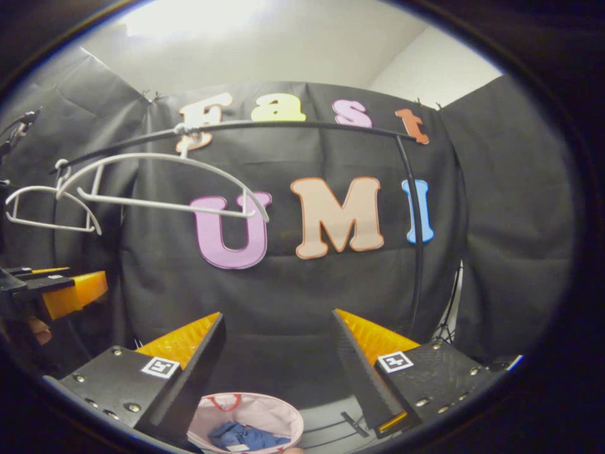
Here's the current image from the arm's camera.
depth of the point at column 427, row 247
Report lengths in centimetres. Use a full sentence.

The camera sees the point at column 427, row 247 at a depth of 80.1 centimetres.

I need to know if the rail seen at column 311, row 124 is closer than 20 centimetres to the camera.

no

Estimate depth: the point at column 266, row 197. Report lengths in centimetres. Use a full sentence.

The camera is separated from the point at column 266, row 197 by 69.0 centimetres.

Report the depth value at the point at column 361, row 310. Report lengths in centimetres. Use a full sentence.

The range from the camera to the point at column 361, row 310 is 69.6 centimetres.

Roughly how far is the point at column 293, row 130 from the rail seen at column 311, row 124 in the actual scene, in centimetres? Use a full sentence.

Measured point to point, the point at column 293, row 130 and the rail seen at column 311, row 124 are 46.3 centimetres apart.

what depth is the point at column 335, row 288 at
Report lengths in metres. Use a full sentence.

Measured from the camera, the point at column 335, row 288 is 0.693 metres away.

